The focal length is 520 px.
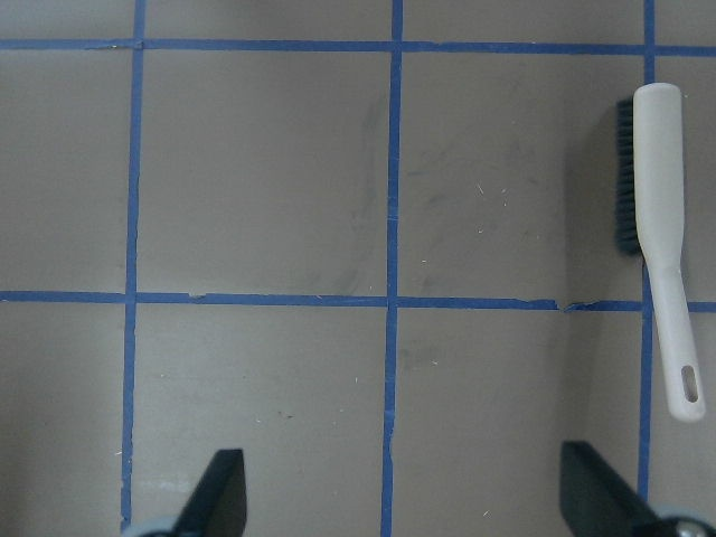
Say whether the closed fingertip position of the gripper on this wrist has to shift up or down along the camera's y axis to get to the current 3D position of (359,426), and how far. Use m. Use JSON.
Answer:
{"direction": "down", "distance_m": 0.088}

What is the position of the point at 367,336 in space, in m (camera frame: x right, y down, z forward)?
(0.008, 0.061, 0.483)

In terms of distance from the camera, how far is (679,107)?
0.431 m

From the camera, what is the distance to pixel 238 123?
482mm

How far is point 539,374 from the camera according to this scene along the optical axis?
481 mm

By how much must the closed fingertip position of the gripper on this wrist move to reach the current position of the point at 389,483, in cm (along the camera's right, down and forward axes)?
(1.6, 14.1, 32.3)

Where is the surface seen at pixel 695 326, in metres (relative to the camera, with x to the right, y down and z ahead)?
(0.311, 0.052, 0.479)

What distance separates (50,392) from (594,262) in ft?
1.712

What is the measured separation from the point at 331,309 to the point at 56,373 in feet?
0.872

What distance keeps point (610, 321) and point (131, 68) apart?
502 mm

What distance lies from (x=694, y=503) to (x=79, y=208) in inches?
25.01

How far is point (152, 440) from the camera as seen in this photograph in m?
0.486

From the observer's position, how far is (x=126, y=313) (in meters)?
0.485

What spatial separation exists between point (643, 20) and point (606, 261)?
22.5cm

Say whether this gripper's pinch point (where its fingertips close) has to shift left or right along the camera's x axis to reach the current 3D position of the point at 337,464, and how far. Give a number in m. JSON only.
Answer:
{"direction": "left", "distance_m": 0.033}

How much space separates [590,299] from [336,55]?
326 millimetres

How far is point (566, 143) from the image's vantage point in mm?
479

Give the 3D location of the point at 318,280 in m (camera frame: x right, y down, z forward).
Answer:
(-0.038, 0.009, 0.483)

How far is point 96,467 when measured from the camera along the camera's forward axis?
1.598 ft

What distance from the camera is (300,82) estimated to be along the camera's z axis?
1.579ft

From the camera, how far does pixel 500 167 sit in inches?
18.90

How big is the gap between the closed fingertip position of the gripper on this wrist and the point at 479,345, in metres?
0.336
